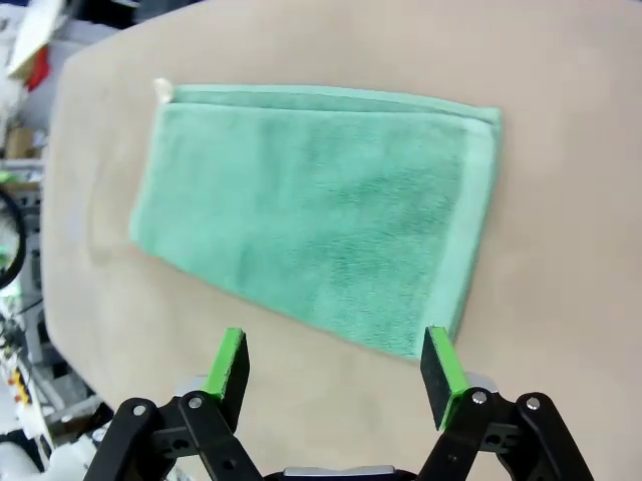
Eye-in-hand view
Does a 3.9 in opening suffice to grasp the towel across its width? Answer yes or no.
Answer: No.
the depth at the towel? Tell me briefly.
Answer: About 10.8 in.
